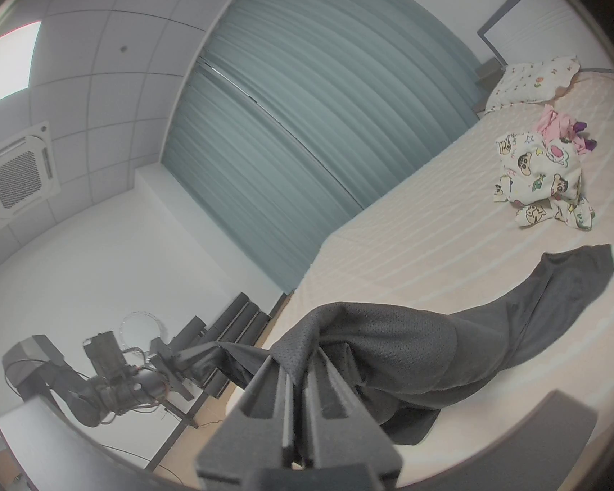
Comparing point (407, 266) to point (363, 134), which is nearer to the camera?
point (407, 266)

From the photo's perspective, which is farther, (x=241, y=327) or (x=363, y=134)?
(x=241, y=327)

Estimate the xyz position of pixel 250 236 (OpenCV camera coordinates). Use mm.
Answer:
(-759, -123, 2435)

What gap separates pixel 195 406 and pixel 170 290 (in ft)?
4.624

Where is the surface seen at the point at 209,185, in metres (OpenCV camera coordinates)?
(-1.289, -0.817, 2.230)

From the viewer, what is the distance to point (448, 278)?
0.357 m

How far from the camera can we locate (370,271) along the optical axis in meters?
0.649

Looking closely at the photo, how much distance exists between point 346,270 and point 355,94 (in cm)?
145.3

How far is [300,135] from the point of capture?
1.603m

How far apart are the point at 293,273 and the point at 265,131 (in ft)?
5.721

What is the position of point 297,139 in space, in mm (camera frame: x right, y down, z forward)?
(-74, -1000, 1627)

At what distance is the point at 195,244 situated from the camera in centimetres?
219.6

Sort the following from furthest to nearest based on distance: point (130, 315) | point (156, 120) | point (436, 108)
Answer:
point (156, 120) > point (130, 315) > point (436, 108)

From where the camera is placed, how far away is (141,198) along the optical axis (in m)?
2.156

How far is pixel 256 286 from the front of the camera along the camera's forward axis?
2.491m

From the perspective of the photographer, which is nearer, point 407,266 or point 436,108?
point 407,266

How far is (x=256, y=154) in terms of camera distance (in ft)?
5.995

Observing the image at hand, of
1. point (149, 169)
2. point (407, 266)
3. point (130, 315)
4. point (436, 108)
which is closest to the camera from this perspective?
point (407, 266)

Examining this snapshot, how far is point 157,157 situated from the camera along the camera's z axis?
217.9cm

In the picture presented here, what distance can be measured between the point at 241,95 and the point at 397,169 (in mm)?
1678

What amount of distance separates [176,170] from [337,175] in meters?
2.349

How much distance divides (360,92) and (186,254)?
2730 millimetres

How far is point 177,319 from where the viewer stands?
1822mm
